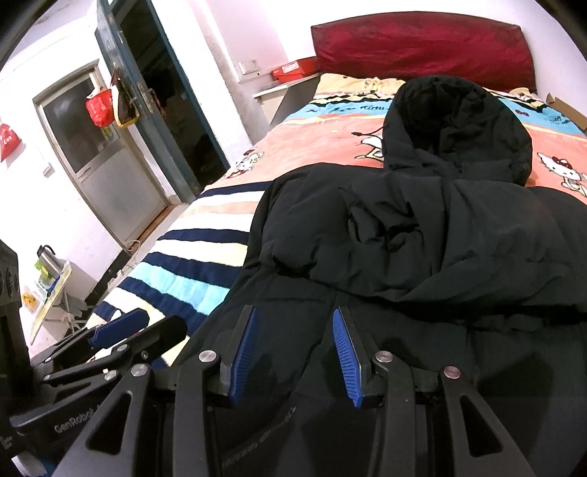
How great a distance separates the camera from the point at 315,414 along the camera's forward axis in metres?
0.116

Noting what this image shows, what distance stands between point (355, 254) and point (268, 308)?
9.5 centimetres

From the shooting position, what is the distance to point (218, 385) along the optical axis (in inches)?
2.50

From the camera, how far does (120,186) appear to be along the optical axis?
1703 millimetres

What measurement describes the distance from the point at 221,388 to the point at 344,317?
0.065 metres

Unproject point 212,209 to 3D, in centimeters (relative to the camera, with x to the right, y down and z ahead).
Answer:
(-19.1, -6.9, 52.3)

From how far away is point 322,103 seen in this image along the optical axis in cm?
112.5

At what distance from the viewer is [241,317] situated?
0.346 feet

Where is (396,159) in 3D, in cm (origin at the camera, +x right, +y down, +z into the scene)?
(16.7, -13.2, 34.2)

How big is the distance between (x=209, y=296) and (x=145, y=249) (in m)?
1.813

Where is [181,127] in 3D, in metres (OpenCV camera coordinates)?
(-1.127, -1.134, 1.964)

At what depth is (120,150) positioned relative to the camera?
5.367 feet

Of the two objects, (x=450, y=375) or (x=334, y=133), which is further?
(x=334, y=133)

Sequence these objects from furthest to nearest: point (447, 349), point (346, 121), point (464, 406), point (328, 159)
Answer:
point (346, 121) → point (328, 159) → point (447, 349) → point (464, 406)

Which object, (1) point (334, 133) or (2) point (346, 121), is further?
(2) point (346, 121)

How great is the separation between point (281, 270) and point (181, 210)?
2.016m

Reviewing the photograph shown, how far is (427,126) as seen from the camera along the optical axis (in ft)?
1.197

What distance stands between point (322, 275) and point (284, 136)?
2.360ft

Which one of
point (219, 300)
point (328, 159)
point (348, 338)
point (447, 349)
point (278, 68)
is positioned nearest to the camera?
point (348, 338)

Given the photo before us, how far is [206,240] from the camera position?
16.92 inches

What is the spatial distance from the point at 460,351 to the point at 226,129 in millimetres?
1452

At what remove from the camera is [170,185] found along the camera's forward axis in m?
1.991

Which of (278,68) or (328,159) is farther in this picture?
(278,68)
